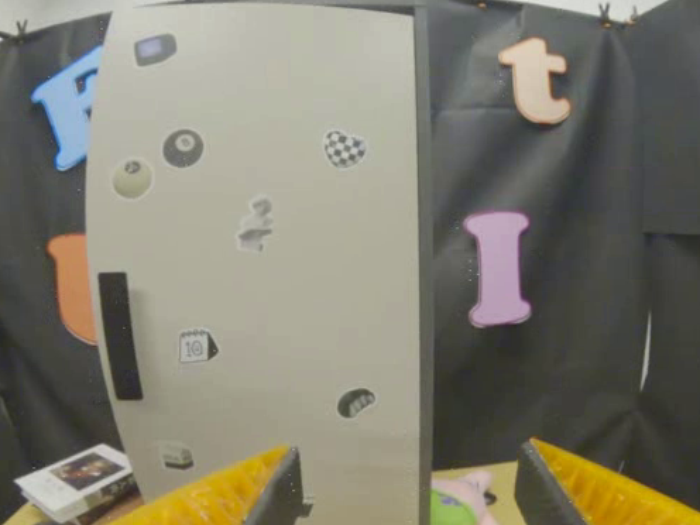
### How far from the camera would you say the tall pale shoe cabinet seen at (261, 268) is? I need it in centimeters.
50.0 cm

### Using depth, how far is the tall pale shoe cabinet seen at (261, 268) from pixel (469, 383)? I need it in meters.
0.798 m

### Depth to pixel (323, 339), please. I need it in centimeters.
51.6 cm

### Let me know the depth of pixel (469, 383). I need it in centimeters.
110.3 cm

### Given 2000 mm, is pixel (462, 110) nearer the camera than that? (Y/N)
Y

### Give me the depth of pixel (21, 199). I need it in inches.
39.8 in

